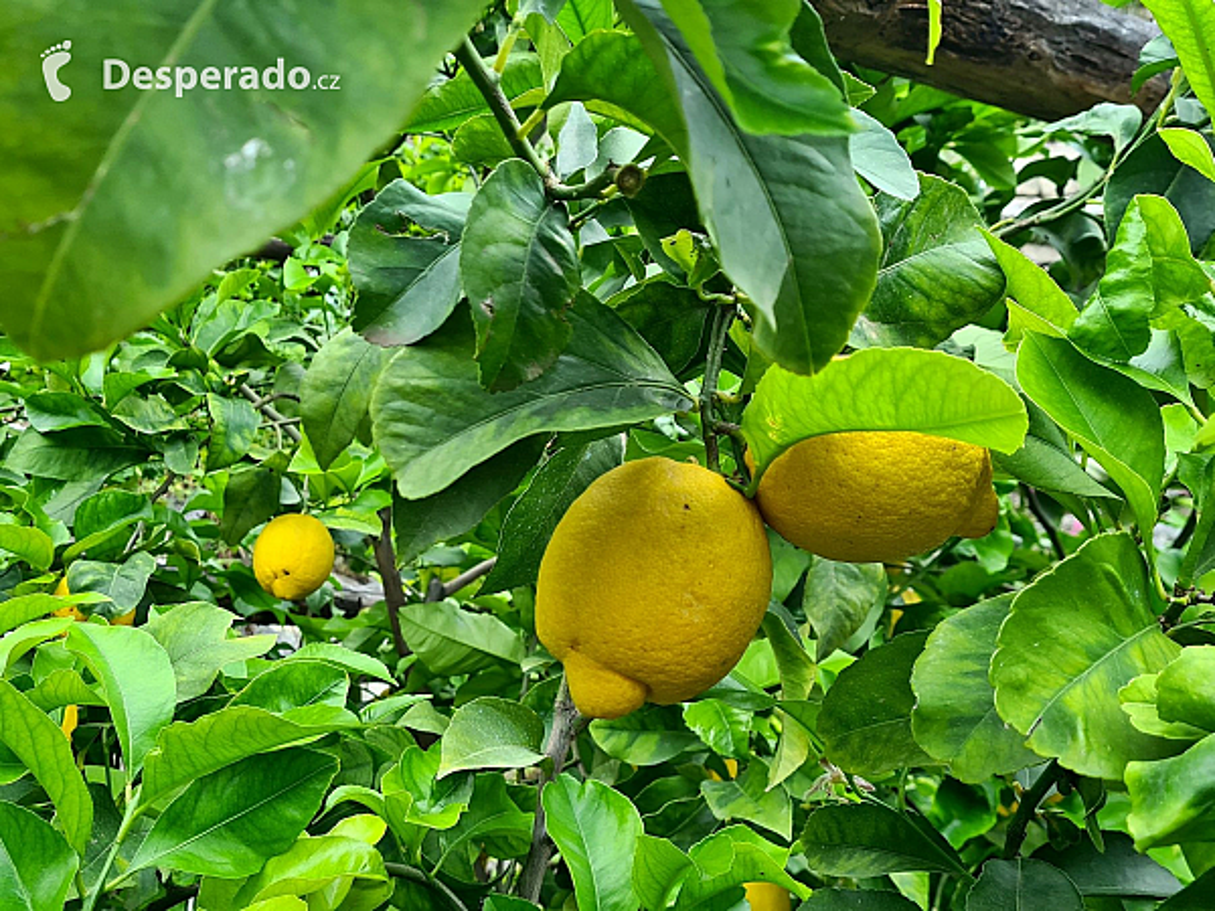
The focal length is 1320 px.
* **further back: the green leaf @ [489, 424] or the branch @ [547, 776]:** branch
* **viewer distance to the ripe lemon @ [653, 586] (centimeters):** 43.3
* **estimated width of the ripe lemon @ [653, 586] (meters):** 0.075
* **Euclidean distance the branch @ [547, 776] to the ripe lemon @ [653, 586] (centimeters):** 17.3
